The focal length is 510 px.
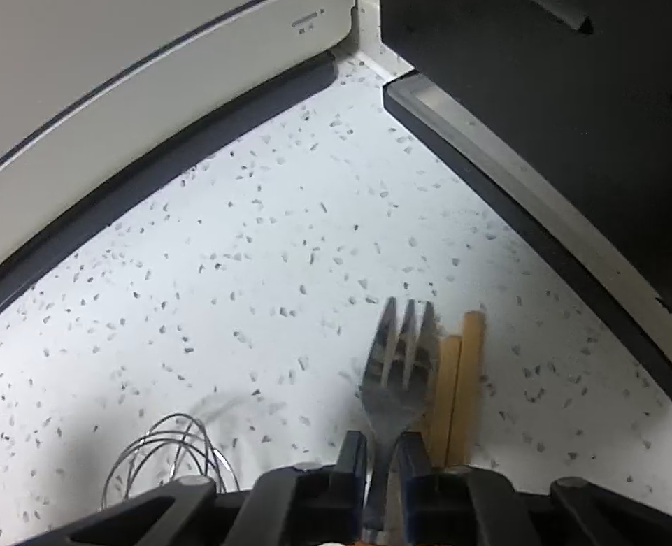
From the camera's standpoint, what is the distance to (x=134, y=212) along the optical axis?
22.9 centimetres

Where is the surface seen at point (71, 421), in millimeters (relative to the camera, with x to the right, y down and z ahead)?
(-109, 58, 188)

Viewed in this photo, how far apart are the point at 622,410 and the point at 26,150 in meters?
0.247

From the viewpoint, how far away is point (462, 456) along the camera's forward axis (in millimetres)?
161

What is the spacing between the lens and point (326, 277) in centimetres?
20.4

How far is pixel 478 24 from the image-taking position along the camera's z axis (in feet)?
0.382

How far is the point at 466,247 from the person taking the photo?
204 millimetres

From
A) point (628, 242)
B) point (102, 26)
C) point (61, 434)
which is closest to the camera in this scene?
point (628, 242)

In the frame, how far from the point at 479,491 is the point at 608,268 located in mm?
83

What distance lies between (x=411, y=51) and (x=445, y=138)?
0.101 feet

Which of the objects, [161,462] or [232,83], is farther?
[232,83]

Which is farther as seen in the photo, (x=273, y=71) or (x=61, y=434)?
(x=273, y=71)

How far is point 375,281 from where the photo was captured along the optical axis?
201 millimetres

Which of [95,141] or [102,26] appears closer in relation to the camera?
[102,26]

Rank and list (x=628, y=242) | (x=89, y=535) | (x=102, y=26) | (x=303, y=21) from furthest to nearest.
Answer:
(x=303, y=21)
(x=102, y=26)
(x=628, y=242)
(x=89, y=535)

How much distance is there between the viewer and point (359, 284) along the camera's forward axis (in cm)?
20.1

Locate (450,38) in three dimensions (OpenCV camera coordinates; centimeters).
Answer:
(2.9, -6.4, 12.9)

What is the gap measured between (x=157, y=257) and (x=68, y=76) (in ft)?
0.284

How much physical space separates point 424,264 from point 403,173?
0.045 m

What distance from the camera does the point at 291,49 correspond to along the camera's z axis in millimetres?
226

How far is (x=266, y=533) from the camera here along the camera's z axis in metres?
0.070

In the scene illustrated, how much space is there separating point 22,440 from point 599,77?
0.237m

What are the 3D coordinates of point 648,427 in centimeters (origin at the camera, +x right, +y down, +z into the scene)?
(11.5, 5.6, 16.2)
